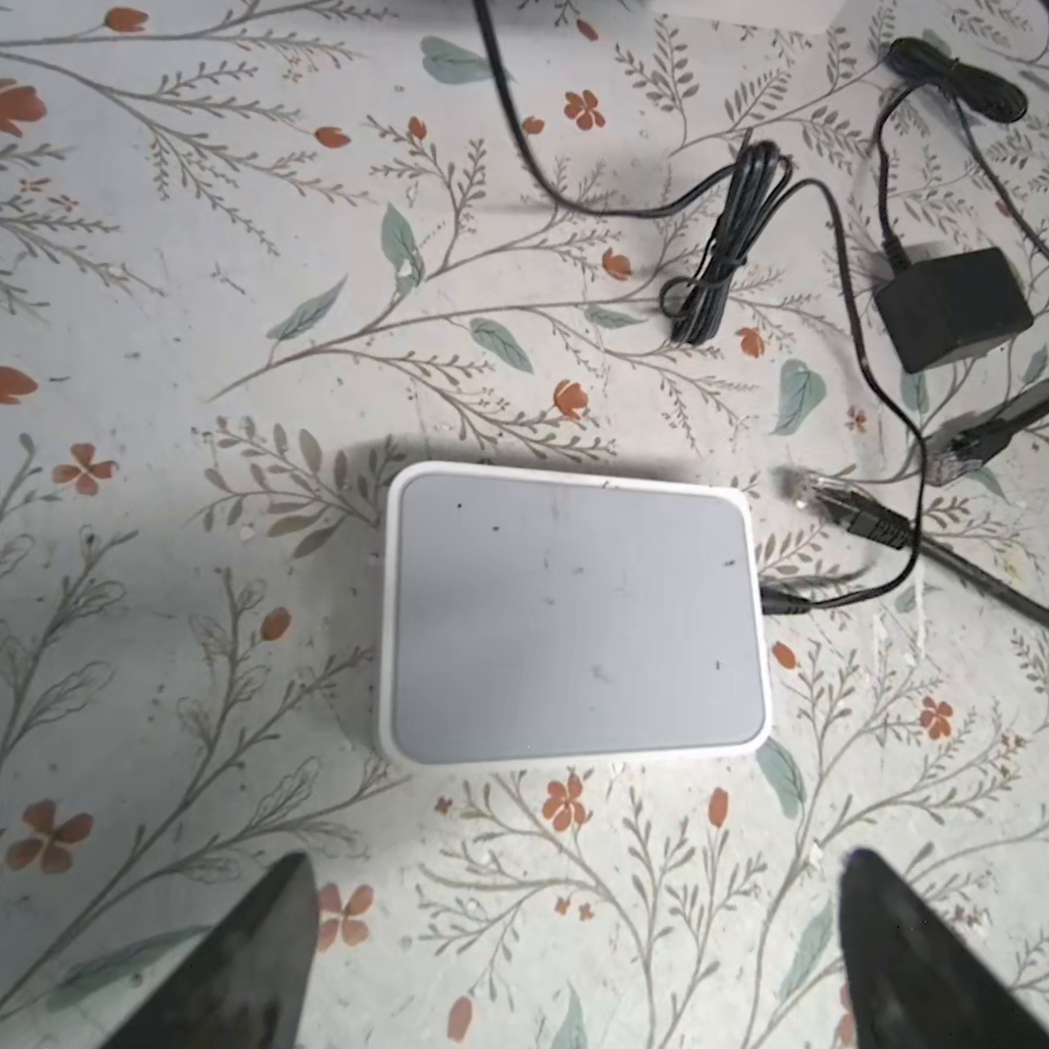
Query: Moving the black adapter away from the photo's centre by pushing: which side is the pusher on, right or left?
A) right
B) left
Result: B) left
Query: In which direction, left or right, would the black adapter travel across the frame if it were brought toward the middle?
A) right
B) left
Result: B) left
